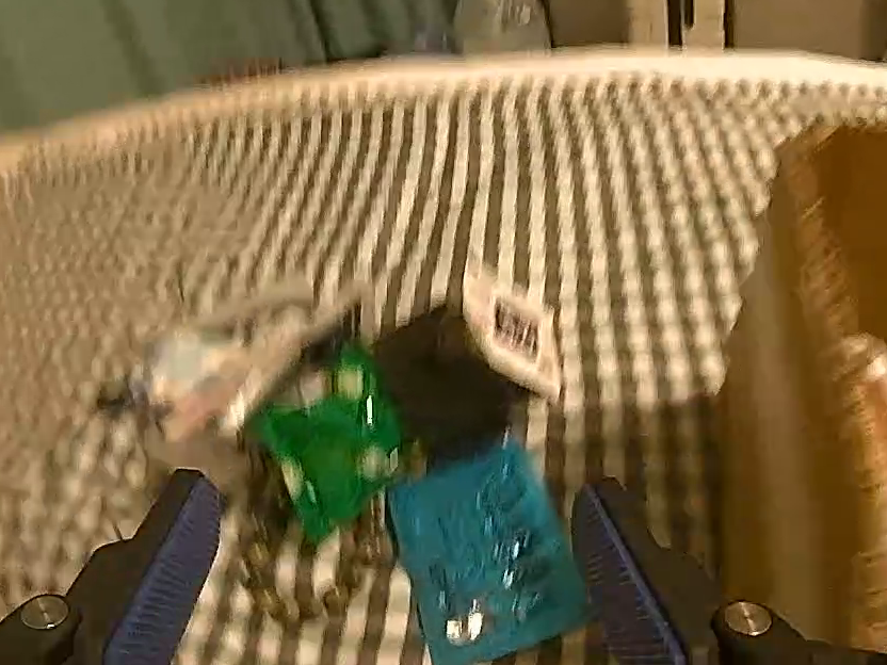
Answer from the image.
How much is the width of the green packet? Use a full sentence. The width of the green packet is 5.9 cm.
How far into the scene is the green packet, counting from the camera? Use a full sentence. Along the camera's viewing axis, the green packet is 28.9 cm out.
